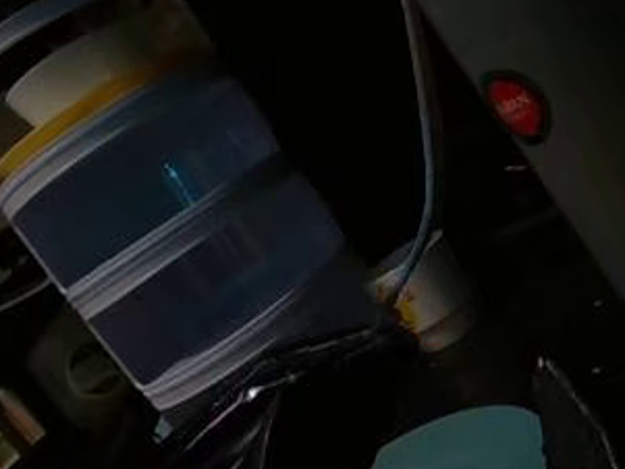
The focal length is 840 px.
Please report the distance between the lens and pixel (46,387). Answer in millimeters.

914 mm

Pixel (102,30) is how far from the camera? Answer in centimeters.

66.8 cm

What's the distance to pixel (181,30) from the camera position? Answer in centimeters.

70.2 cm

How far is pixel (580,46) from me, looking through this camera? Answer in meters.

0.395 m

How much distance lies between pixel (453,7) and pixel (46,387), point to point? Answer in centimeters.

66.5 cm

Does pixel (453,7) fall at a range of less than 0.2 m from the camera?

no

